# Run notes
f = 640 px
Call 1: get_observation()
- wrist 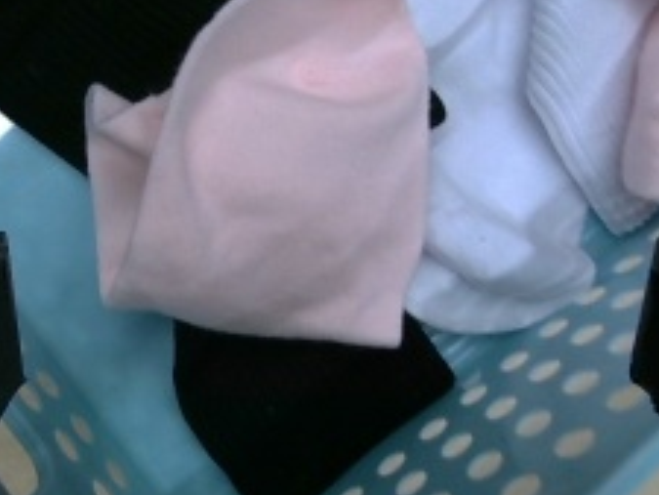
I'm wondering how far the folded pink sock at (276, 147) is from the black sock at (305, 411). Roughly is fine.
Around 0.08 meters.

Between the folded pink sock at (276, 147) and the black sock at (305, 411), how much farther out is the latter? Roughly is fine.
Around 0.03 meters.

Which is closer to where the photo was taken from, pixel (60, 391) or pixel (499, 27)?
Pixel (60, 391).

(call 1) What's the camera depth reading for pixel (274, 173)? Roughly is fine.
Around 0.15 meters.

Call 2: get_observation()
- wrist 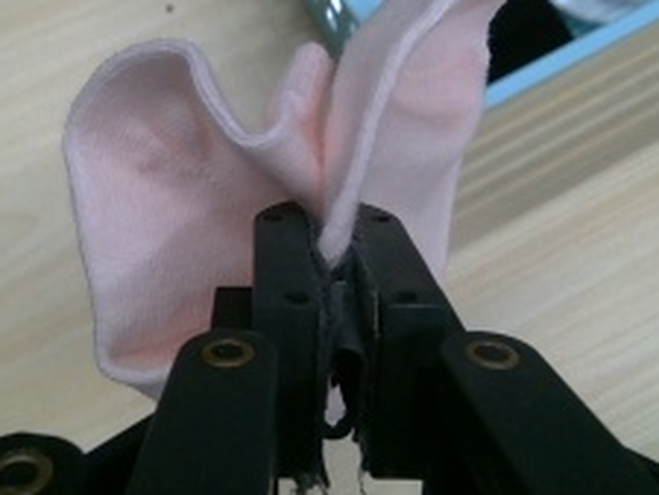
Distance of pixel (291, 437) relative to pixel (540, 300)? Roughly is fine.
Around 0.21 meters.

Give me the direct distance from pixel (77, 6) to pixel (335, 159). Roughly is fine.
Around 0.22 meters.

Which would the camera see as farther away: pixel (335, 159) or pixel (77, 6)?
Pixel (77, 6).

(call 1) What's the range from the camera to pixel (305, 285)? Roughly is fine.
Around 0.16 meters.

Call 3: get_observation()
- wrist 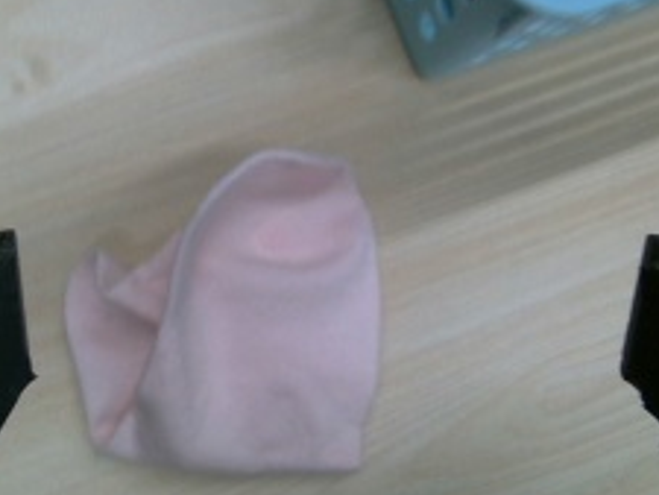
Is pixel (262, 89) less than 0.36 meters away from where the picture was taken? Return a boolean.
True

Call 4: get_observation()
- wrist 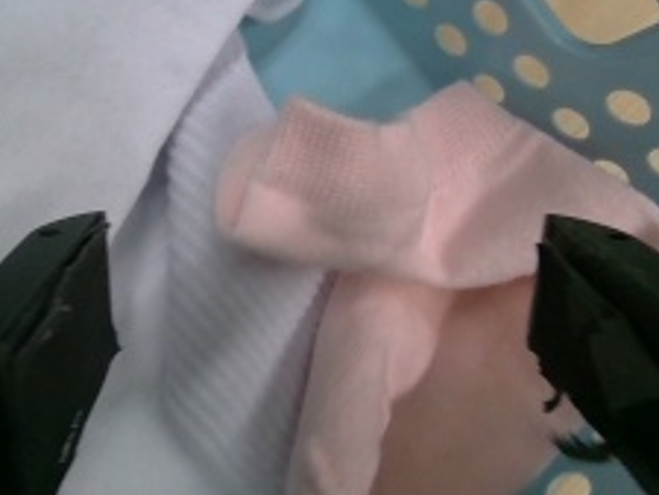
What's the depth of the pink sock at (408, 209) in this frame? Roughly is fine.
Around 0.13 meters.

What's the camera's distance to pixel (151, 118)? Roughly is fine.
Around 0.13 meters.

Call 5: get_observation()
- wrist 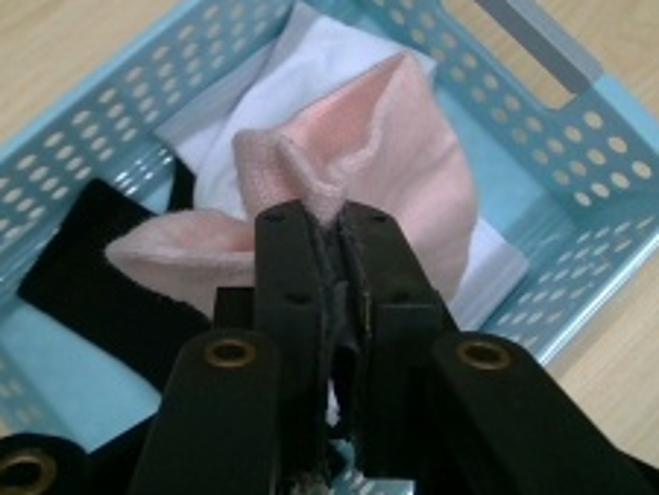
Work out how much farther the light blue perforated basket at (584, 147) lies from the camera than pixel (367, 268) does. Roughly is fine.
Around 0.22 meters.

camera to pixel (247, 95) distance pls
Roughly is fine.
Around 0.33 meters.

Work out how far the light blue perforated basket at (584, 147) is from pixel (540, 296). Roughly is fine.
Around 0.07 meters.

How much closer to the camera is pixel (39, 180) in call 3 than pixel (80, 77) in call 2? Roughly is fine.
0.07 meters.

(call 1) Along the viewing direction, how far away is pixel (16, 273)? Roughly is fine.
Around 0.18 meters.

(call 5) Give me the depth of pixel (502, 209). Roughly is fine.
Around 0.35 meters.

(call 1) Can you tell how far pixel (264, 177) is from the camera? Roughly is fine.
Around 0.15 meters.

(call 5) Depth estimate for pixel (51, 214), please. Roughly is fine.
Around 0.31 meters.

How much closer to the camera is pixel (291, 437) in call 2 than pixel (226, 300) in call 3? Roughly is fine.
0.10 meters.

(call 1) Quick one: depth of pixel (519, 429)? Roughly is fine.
Around 0.15 meters.

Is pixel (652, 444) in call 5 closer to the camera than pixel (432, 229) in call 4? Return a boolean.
False

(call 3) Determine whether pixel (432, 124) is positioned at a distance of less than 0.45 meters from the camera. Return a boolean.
True

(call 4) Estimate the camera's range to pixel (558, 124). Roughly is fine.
Around 0.15 meters.

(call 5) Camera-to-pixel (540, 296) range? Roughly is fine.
Around 0.30 meters.

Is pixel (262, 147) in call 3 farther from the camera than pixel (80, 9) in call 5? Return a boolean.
False

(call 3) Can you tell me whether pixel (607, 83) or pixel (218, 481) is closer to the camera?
Pixel (218, 481).

